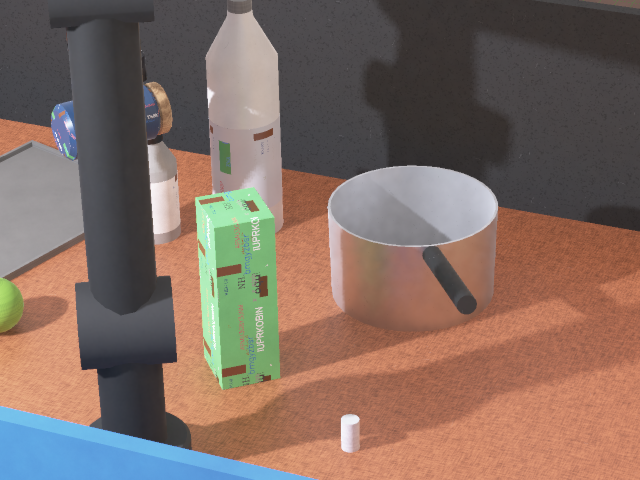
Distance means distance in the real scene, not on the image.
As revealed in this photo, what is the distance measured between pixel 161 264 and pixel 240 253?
0.341m

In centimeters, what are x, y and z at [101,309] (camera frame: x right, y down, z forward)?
(-21.7, 6.9, 204.9)

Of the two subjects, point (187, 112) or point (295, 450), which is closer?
point (295, 450)

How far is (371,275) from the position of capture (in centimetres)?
237.2

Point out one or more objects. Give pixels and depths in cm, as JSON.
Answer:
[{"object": "pot", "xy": [412, 272], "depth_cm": 235.4}, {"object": "box", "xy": [238, 287], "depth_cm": 224.0}]

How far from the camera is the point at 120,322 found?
2048 mm

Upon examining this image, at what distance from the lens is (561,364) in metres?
2.329

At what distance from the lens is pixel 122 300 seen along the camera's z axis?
2042 mm

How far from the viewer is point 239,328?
2265 mm

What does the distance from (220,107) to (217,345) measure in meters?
0.361

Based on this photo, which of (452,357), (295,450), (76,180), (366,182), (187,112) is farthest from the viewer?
(187,112)

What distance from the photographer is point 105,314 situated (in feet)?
6.720

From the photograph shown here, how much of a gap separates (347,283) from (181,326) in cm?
20.1

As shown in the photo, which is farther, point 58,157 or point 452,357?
point 58,157

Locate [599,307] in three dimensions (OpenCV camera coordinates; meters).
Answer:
(0.330, 0.080, 2.434)

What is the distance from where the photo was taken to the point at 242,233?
2210 millimetres

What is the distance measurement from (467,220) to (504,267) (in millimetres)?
74

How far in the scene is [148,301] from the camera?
205.6cm
